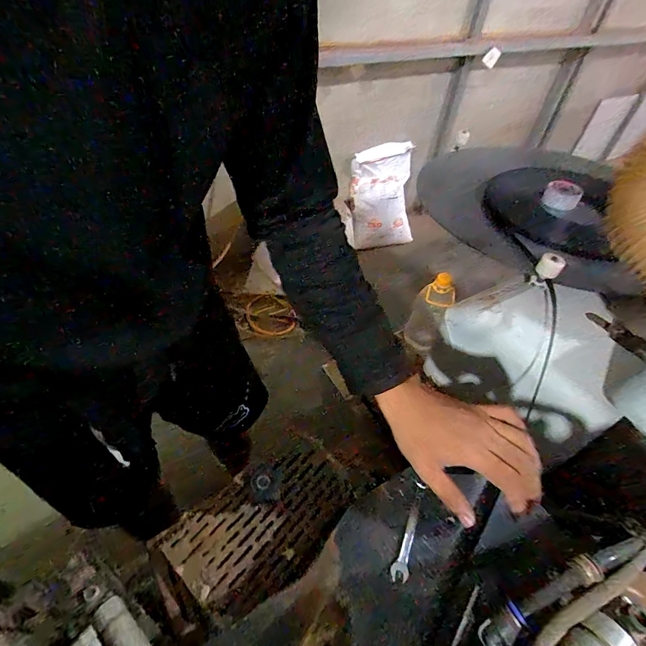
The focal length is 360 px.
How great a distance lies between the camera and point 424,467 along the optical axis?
1.276 ft

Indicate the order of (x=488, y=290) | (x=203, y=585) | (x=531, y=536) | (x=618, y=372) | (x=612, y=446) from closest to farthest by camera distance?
(x=531, y=536)
(x=203, y=585)
(x=612, y=446)
(x=618, y=372)
(x=488, y=290)

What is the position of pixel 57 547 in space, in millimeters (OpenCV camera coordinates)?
(-277, 234, 381)

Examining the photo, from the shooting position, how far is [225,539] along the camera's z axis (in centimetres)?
44.3

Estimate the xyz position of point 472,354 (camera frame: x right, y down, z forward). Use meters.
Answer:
(0.320, 0.066, 0.772)

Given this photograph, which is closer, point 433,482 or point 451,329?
point 433,482

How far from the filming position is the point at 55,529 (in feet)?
1.28

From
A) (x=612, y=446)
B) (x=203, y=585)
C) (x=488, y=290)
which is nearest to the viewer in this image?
(x=203, y=585)

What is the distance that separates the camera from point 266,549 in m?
0.44

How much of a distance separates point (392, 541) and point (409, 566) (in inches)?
1.08

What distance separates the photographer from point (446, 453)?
381 millimetres

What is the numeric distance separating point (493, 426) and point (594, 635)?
16.6 centimetres

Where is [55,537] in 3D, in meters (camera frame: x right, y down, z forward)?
(-0.283, 0.226, 0.386)

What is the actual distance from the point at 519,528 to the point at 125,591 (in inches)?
16.11

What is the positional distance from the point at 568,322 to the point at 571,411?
270 millimetres

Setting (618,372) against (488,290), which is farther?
(488,290)

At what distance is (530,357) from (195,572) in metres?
0.63

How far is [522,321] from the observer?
2.376ft

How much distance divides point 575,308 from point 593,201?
0.30 meters

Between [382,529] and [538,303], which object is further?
[538,303]

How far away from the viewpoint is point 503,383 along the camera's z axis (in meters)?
0.72

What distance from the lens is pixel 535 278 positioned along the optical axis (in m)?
0.76

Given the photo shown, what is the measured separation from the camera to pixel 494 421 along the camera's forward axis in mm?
379
